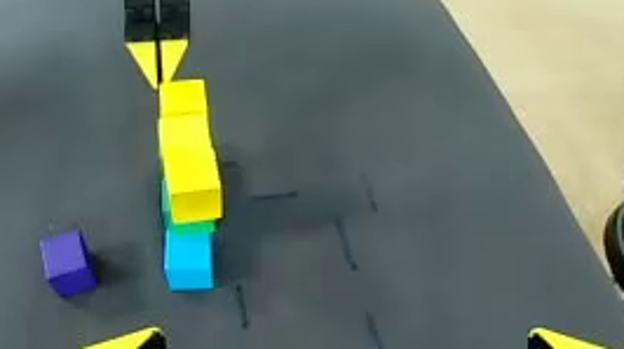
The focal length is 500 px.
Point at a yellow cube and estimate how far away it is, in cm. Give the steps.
Pixel: (191, 167)
Opposite edges: (188, 149), (199, 221)
Size in the image = √((199 - 188)² + (221 - 149)²) = 73 px
True size ≈ 4.2 cm
Depth = focal length × true size / size in the image = 500 × 4.2 / 73 = 28.8 cm
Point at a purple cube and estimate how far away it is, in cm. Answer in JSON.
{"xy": [64, 256], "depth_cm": 27.5}
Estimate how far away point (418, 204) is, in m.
0.401
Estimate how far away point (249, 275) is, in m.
0.332
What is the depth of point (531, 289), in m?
0.366
